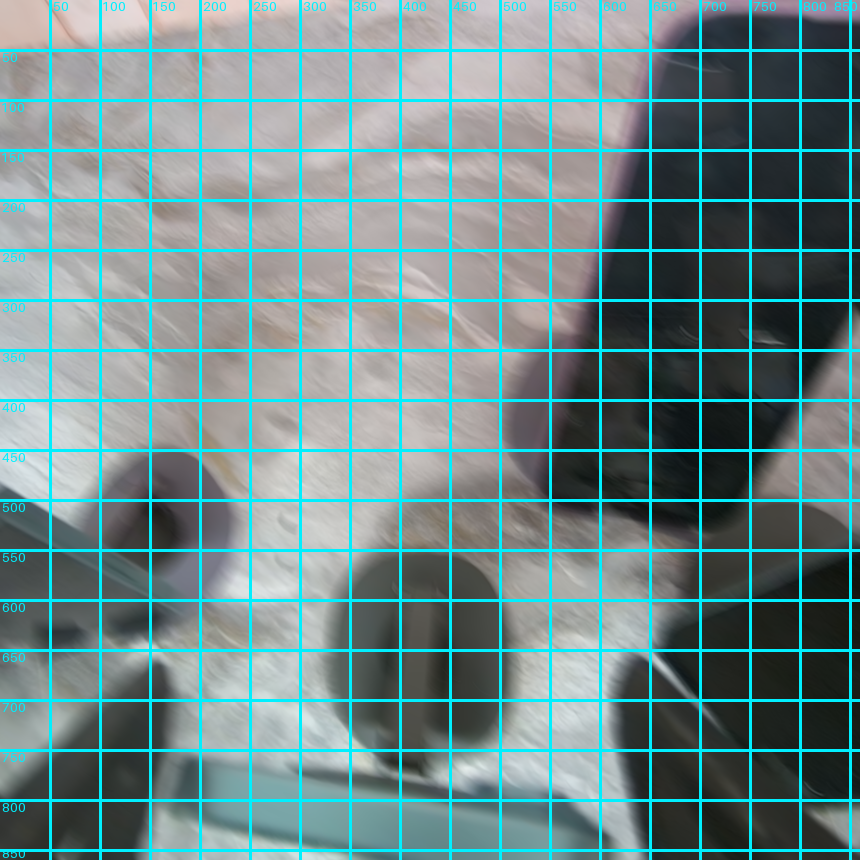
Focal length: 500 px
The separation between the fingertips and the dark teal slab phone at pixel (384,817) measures 0.022 metres.
